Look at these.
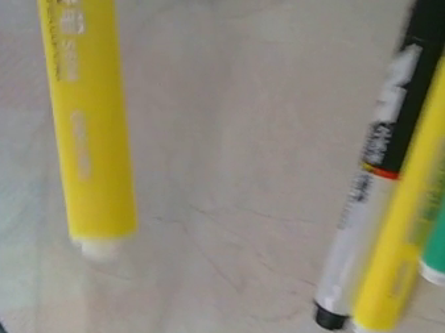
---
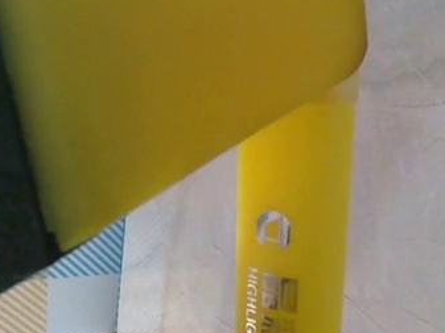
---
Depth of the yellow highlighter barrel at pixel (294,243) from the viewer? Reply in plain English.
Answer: Close to 64 mm.
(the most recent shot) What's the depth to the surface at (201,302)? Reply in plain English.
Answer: About 414 mm from the camera.
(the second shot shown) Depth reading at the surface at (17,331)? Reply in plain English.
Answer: I'd estimate 639 mm.
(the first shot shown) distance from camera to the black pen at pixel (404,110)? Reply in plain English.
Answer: About 159 mm from the camera.
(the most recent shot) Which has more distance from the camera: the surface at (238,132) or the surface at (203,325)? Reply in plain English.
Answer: I'd go with the surface at (203,325).
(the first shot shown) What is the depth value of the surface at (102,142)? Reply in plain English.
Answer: I'd estimate 115 mm.
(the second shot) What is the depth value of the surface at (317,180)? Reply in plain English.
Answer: Approximately 63 mm.
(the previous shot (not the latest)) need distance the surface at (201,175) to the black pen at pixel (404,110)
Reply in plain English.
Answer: approx 134 mm
